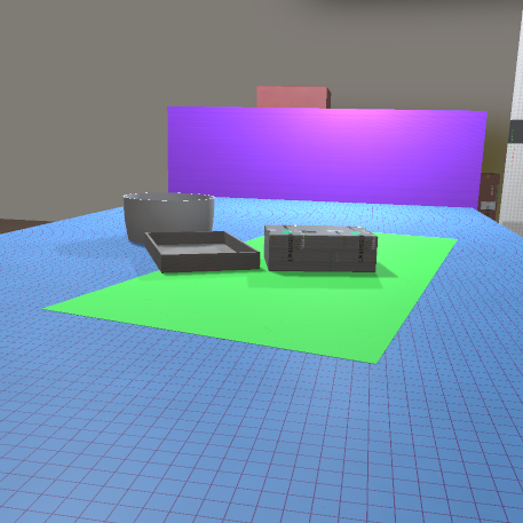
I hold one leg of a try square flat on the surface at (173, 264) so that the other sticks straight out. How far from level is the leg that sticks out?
0 degrees
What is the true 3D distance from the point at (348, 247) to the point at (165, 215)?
11 in
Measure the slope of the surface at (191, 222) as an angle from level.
85 degrees
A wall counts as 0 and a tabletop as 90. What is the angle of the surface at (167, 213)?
3 degrees
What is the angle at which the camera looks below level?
11 degrees
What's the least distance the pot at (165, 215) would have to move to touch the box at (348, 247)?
5 in
